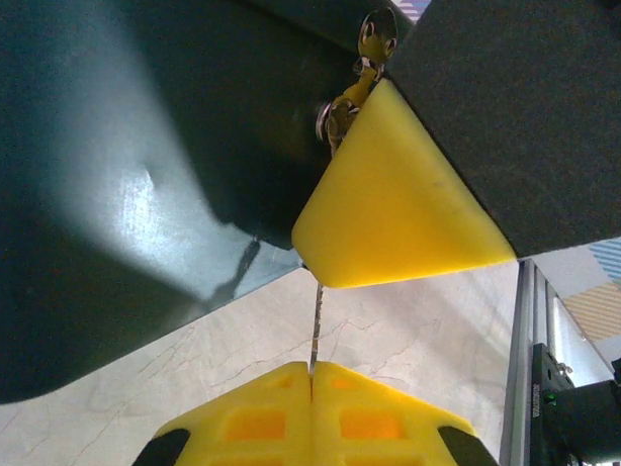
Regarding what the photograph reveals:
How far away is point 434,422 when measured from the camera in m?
0.065

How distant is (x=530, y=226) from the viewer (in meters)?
0.065

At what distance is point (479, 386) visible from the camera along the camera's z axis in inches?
12.85

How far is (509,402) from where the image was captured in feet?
1.141

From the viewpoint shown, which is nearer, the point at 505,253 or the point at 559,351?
the point at 505,253

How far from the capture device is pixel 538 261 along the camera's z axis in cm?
63.7

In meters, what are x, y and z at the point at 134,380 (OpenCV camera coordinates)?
(-0.067, 0.056, 0.150)

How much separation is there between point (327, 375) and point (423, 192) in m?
0.043

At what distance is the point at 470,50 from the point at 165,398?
155 mm

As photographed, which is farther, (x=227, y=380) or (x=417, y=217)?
(x=227, y=380)

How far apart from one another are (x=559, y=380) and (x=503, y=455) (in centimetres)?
18.0

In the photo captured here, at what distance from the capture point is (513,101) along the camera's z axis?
0.063 metres

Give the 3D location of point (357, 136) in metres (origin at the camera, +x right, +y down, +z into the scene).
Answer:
(0.009, -0.018, 0.073)

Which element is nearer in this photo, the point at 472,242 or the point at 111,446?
the point at 472,242

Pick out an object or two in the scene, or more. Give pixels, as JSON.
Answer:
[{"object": "key", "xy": [316, 325]}, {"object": "dark tin", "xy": [143, 144]}]

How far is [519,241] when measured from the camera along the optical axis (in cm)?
6.6

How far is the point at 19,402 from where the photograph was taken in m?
0.123
